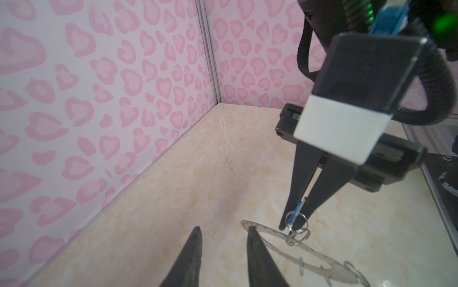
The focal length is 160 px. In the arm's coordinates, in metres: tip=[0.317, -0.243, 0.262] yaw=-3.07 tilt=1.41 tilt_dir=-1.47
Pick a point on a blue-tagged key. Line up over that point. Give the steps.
Blue-tagged key: at (298, 207)
Going straight down, the gripper lands: below the picture
Gap right in the picture: about 0.060 m
Gap up in the picture: about 0.034 m
Picture right, in the arm's axes = (cos(yaw), sin(yaw)) = (cos(-3.07), sin(-3.07)) = (-0.997, -0.072)
Picture up, in the arm's axes = (-sin(yaw), cos(yaw)) = (0.072, -0.997)
Move = gap right * picture right + gap up * picture up = 0.060 * (-0.997, -0.072) + 0.034 * (0.072, -0.997) = (-0.057, -0.038) m
New position = tip + move = (0.317, -0.243) + (-0.057, -0.038) = (0.260, -0.281) m
Distance to move = sqrt((-0.057)^2 + (-0.038)^2) = 0.069 m
Lined up before moving (within 0.02 m)? 0.069 >= 0.02, so no
